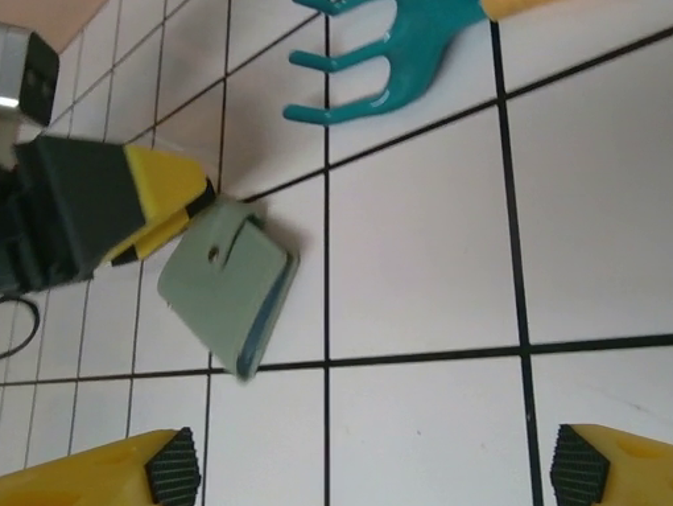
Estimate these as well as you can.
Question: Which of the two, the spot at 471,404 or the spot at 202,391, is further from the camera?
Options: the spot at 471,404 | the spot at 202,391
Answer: the spot at 202,391

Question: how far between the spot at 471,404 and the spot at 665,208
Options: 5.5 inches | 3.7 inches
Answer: 3.7 inches

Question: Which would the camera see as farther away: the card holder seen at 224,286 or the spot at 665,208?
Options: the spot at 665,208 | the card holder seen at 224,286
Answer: the card holder seen at 224,286

